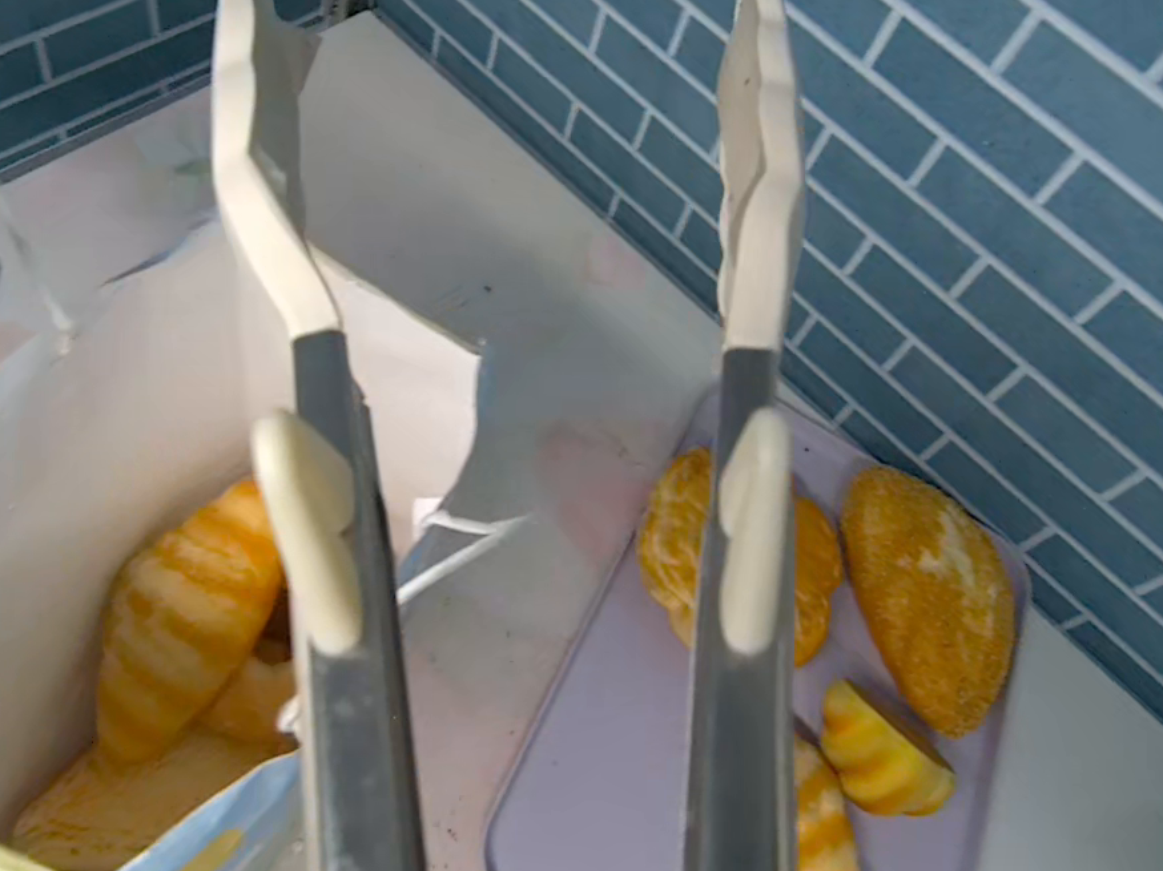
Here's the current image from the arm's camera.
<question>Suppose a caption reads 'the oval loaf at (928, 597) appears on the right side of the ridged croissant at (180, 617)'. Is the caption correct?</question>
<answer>yes</answer>
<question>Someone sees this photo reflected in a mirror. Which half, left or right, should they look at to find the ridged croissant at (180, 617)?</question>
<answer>right</answer>
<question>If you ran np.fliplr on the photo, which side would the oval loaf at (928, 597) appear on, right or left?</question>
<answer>left</answer>
